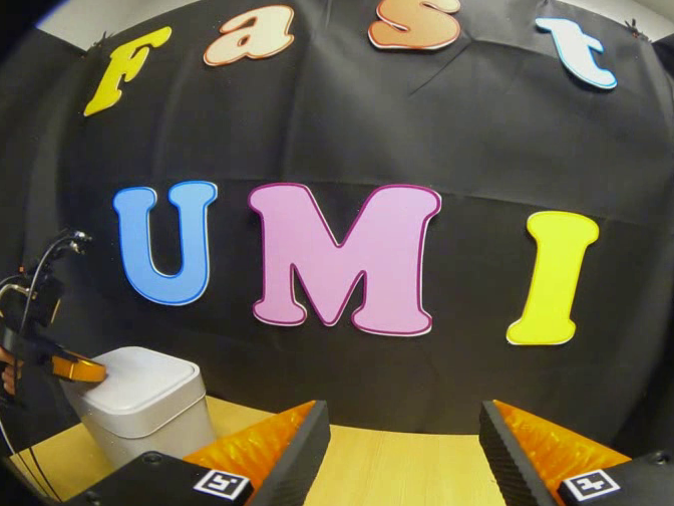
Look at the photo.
Distance, point (357, 258) to point (292, 384)? Give it in inches. 13.6
Distance, point (330, 187) to point (560, 412)? Give it in inches. 28.4
Distance, point (207, 307) to point (590, 101)? Give it in inches. 37.6
